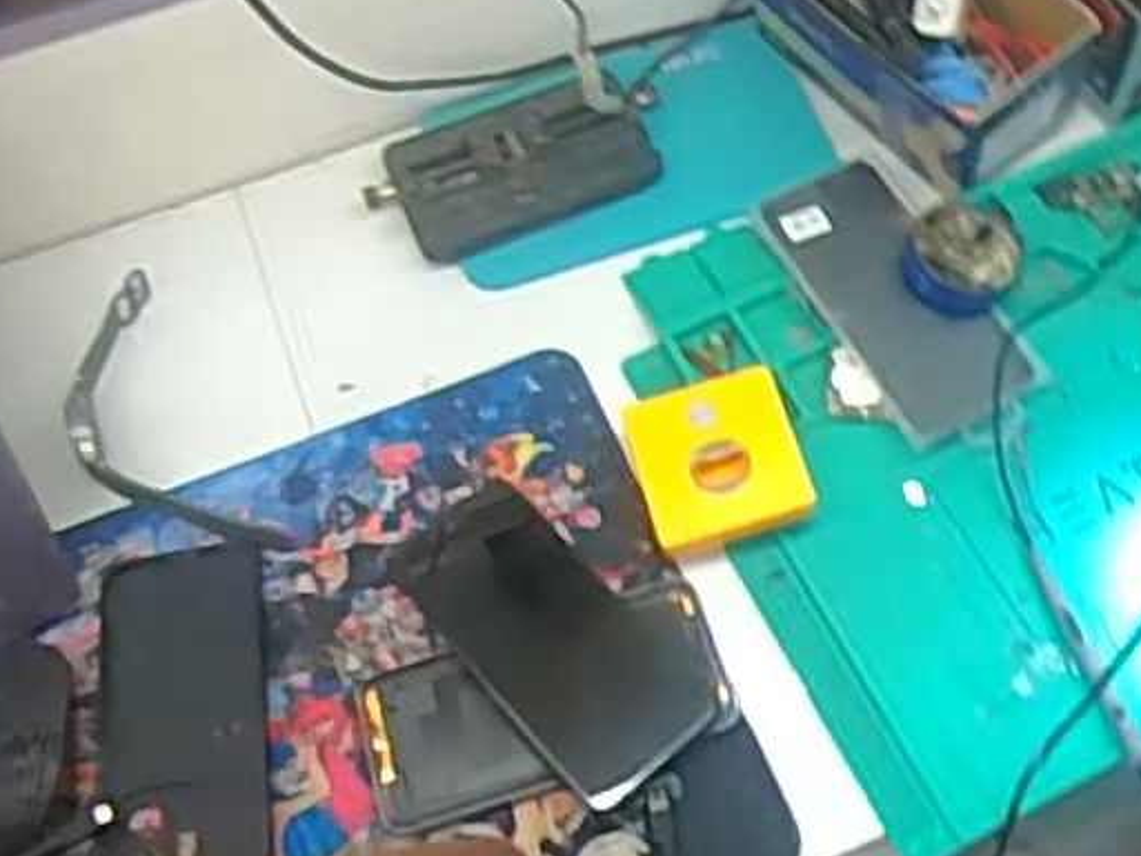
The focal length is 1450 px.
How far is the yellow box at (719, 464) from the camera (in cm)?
73.7
